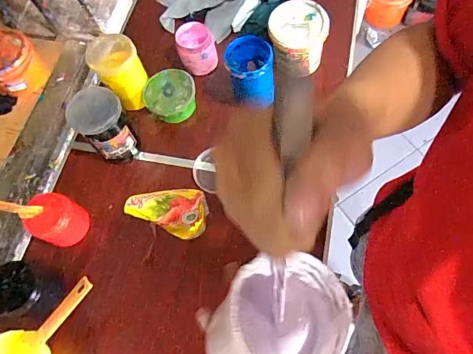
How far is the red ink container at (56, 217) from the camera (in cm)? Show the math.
Endpoints: (22, 220), (90, 220)
Real size: about 12.7 cm
Size in pixels = 90 - 22 = 68 px
Focal length: about 400 px
Distance = focal length * real size / size in pixels = 400 * 12.7 / 68 = 74.7 cm
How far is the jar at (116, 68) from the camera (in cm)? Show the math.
Endpoints: (91, 42), (144, 106)
Real size: about 18.4 cm
Size in pixels = sqrt((144 - 91)^2 + (106 - 42)^2) = 83 px
Distance = focal length * real size / size in pixels = 400 * 18.4 / 83 = 88.7 cm
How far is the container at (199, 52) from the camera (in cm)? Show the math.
Endpoints: (196, 21), (196, 76)
Real size: about 13.0 cm
Size in pixels = 76 - 21 = 55 px
Distance = focal length * real size / size in pixels = 400 * 13.0 / 55 = 94.5 cm
